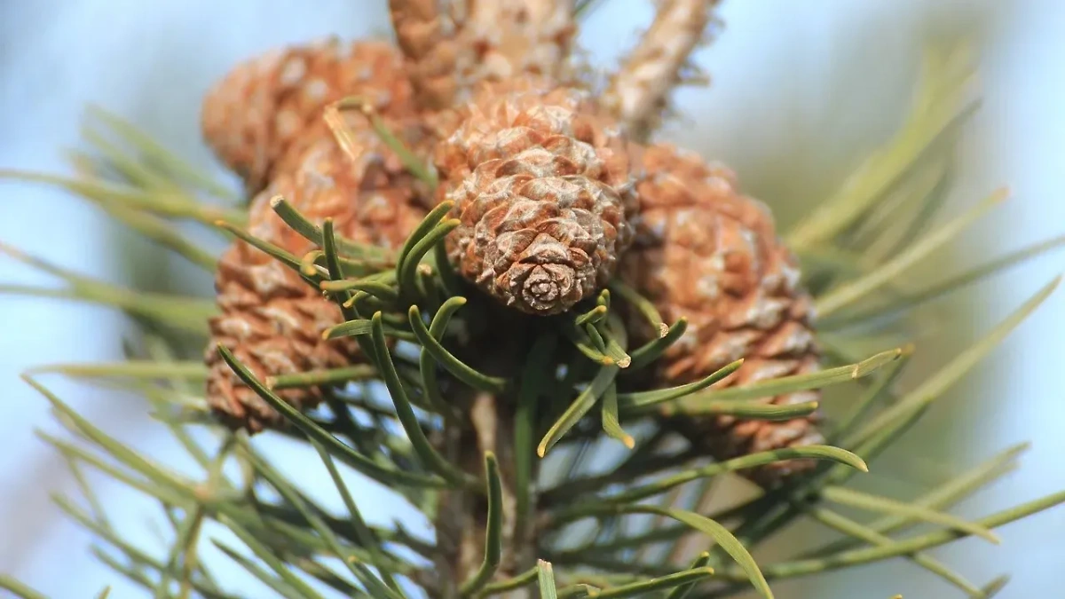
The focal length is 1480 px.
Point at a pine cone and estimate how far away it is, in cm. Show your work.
Location: (723, 298)
Opposite edges: (659, 145), (787, 475)
Size in the image = sqrt((787 - 659)^2 + (475 - 145)^2) = 354 px
Real size ≈ 4.6 cm
Distance from the camera = focal length * real size / size in the image = 1480 * 4.6 / 354 = 19.2 cm
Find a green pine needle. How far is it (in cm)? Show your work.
Location: (490, 530)
Opposite edges: (478, 589), (494, 454)
Size in the image = sqrt((494 - 478)^2 + (589 - 454)^2) = 136 px
Real size ≈ 1.6 cm
Distance from the camera = focal length * real size / size in the image = 1480 * 1.6 / 136 = 17.4 cm
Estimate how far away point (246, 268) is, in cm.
18.6
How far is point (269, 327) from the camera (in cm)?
18.5
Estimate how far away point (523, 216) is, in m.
0.164
